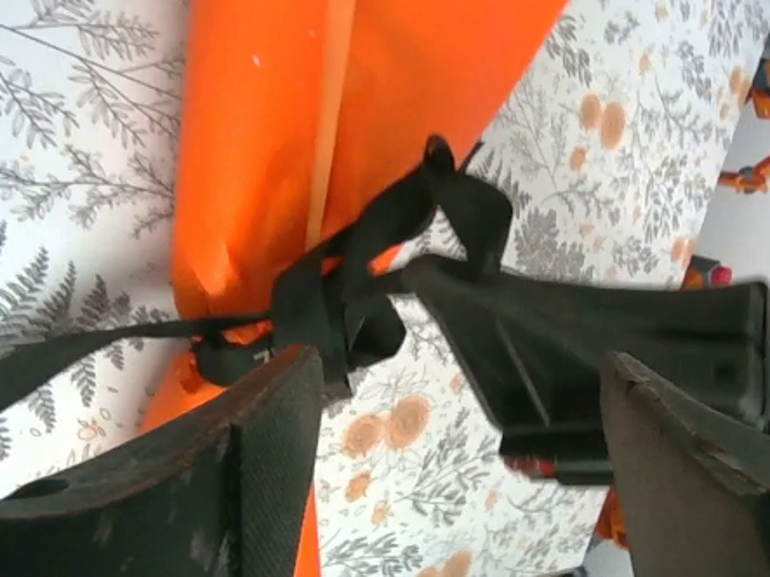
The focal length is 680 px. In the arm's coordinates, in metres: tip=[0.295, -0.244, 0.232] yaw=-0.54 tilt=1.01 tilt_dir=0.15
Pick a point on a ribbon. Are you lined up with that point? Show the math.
Ribbon: at (339, 292)
Spot straight below the gripper: (62, 224)
Error right in the picture ≈ 0.078 m
Error up in the picture ≈ -0.033 m
Picture right, in the arm's axes = (cos(yaw), sin(yaw)) = (cos(-0.54), sin(-0.54)) = (0.858, -0.514)
Picture up, in the arm's axes = (-sin(yaw), cos(yaw)) = (0.514, 0.858)
Move = error right * picture right + error up * picture up = 0.078 * (0.858, -0.514) + (-0.033) * (0.514, 0.858) = (0.050, -0.068) m
New position = tip + move = (0.295, -0.244) + (0.050, -0.068) = (0.345, -0.312) m
Length of the move = sqrt(0.050^2 + (-0.068)^2) = 0.084 m
Lined up (within 0.02 m)? 0.084 >= 0.02, so no
